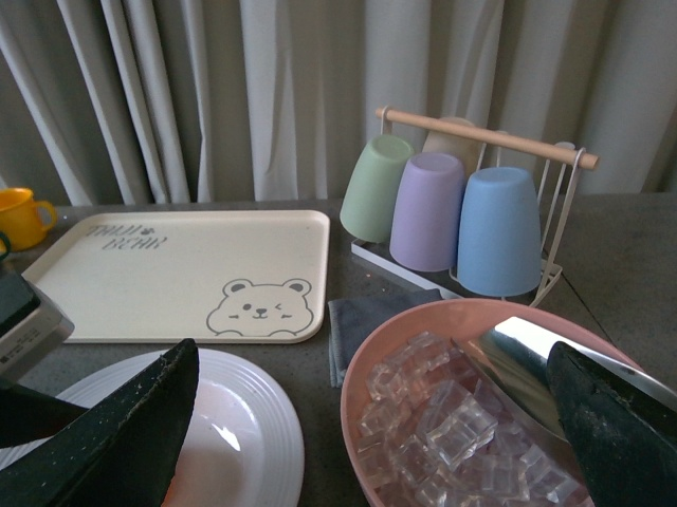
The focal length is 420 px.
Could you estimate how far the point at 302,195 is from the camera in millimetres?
695

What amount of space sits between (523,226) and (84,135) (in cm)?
65.3

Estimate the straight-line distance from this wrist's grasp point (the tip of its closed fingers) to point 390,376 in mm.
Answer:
204

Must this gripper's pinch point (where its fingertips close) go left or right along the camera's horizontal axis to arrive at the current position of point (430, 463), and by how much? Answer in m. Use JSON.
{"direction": "right", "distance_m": 0.048}

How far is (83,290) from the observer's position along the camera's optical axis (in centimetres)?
50.4

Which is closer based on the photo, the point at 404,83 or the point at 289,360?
the point at 289,360

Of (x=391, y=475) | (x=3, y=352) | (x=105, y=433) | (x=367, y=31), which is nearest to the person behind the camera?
(x=105, y=433)

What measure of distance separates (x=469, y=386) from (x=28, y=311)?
27.5cm

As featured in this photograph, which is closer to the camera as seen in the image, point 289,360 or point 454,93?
point 289,360

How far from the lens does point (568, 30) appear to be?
0.543 m

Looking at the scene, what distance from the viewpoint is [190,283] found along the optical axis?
0.511m

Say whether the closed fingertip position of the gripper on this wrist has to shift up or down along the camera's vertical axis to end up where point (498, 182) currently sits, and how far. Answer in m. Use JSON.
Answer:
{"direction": "up", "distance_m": 0.087}

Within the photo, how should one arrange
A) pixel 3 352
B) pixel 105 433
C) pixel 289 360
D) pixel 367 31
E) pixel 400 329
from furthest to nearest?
pixel 367 31 → pixel 289 360 → pixel 400 329 → pixel 3 352 → pixel 105 433

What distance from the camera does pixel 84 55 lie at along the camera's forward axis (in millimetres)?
558

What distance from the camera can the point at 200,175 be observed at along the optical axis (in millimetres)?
674

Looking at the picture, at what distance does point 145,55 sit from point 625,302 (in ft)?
2.214

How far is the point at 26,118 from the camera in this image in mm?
637

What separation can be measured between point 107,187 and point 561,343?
767mm

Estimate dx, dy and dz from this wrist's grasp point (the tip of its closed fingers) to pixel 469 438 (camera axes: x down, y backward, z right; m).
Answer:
(0.091, -0.163, 0.074)

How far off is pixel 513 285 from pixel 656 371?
0.518 ft

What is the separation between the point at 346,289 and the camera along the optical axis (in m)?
0.494

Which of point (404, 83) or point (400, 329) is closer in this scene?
point (400, 329)

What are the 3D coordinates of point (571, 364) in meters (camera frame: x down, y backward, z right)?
(0.023, -0.091, 0.051)

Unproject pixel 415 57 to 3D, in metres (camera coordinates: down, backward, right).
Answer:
(-0.264, -0.548, 0.100)

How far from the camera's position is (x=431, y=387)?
299 mm

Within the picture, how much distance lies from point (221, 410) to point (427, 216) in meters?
0.252

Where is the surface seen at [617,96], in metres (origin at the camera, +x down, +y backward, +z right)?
(-0.242, -0.623, 0.416)
